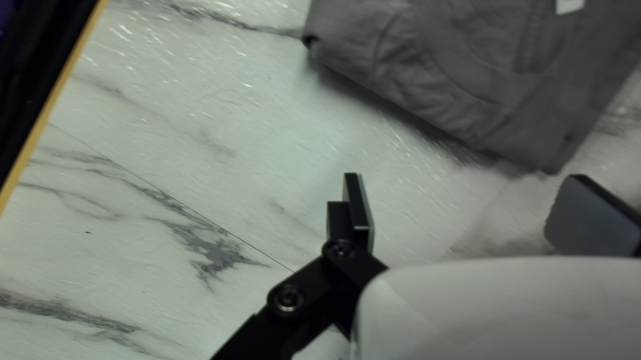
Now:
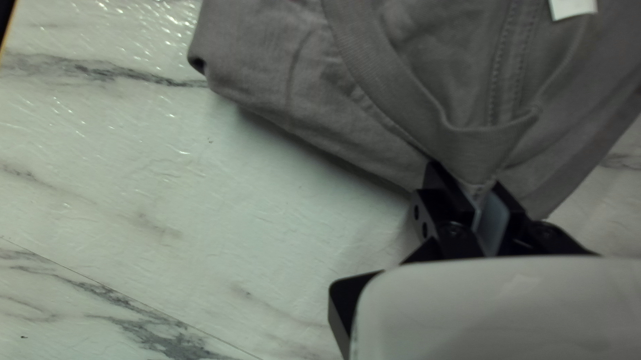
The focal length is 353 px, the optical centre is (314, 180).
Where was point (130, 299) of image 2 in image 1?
[184, 206]
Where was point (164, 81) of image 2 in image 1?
[240, 25]
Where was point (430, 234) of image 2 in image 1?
on the gripper
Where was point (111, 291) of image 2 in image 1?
[169, 198]
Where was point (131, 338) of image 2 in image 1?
[179, 240]
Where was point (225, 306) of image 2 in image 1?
[261, 218]
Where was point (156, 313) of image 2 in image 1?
[204, 220]
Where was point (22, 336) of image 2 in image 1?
[87, 231]
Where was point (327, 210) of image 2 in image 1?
[353, 143]
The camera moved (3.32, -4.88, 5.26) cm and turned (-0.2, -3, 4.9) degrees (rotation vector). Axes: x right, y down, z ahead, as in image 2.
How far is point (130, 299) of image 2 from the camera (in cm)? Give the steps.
Same point in image 1: (184, 206)
Lens distortion: small
Corrected for the turn = (184, 206) rotated by (0.2, 3, -4.9) degrees = (207, 214)
Parallax in y = 214 - 299 = -85 px
Pixels from centre = 214 - 180 = 34 px
Depth = (focal length × move down - pixels from centre × move ahead) / parallax = (353 × (-4.88) - 34 × 5.26) / (-85) = (-1722.64 - 178.84) / (-85) = -1901.48 / (-85) = 22.4 cm
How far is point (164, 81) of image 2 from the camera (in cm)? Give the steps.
Same point in image 1: (240, 25)
Lens distortion: small
Corrected for the turn = (240, 25) rotated by (0.2, 3, -4.9) degrees = (246, 31)
Parallax in x = 246 - 164 = 82 px
Pixels from centre = 246 - 314 = -68 px
Depth = (focal length × move right - pixels from centre × move ahead) / parallax = (353 × 3.32 - (-68) × 5.26) / 82 = (1171.96 - (-357.68)) / 82 = 1529.64 / 82 = 18.7 cm
